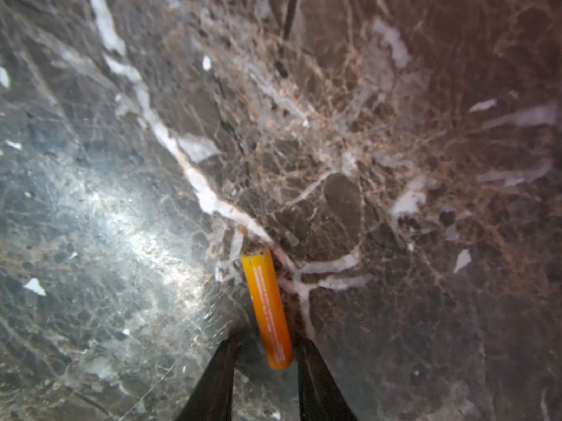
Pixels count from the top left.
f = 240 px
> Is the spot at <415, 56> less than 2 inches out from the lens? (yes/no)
No
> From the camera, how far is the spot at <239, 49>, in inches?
About 2.9 inches from the camera.
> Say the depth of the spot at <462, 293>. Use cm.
9.5 centimeters.
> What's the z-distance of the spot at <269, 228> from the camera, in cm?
It's roughly 8.6 centimeters from the lens.
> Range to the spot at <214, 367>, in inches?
Roughly 2.9 inches.
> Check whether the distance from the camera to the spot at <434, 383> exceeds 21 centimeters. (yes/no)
No
